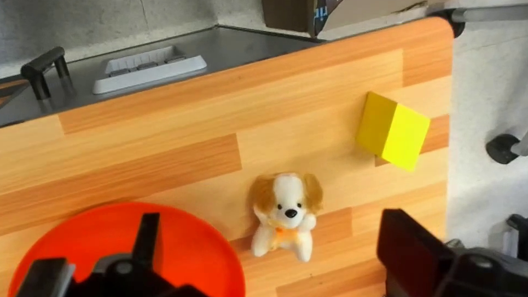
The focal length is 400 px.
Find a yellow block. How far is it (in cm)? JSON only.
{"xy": [392, 132], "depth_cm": 27.6}
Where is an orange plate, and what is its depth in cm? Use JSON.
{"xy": [197, 262], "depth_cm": 32.6}
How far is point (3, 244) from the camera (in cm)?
29.7
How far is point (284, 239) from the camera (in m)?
0.33
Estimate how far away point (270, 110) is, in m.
0.29
